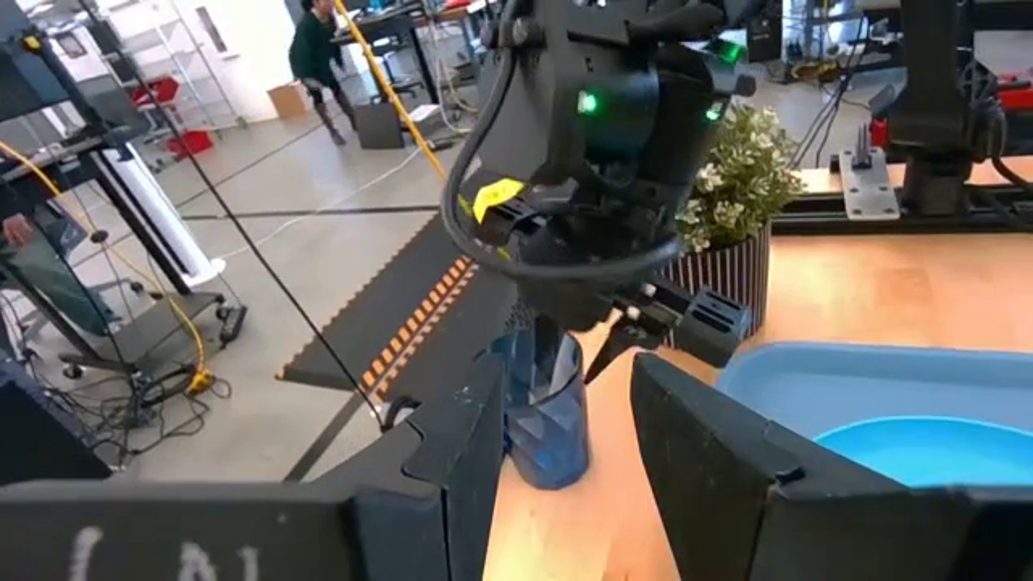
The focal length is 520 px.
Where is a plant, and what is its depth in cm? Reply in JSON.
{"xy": [748, 184], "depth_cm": 40.8}
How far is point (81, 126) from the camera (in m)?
2.10
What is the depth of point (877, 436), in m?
0.38
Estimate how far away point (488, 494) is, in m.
0.09
